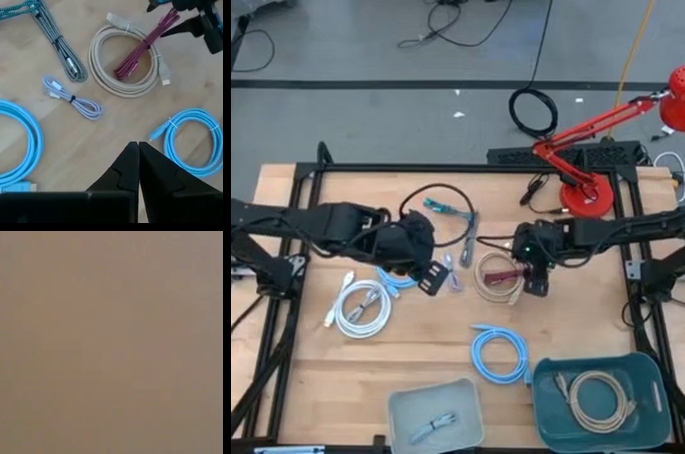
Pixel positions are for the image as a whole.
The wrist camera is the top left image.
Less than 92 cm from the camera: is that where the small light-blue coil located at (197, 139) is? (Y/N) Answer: Y
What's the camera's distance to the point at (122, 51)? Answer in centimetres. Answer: 38.1 cm
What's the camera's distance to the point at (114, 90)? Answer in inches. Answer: 14.4 in
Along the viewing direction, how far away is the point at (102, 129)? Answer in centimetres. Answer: 35.3 cm
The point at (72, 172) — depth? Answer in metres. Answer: 0.331 m
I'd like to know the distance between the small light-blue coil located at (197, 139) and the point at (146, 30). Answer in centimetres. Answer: 24.3 cm
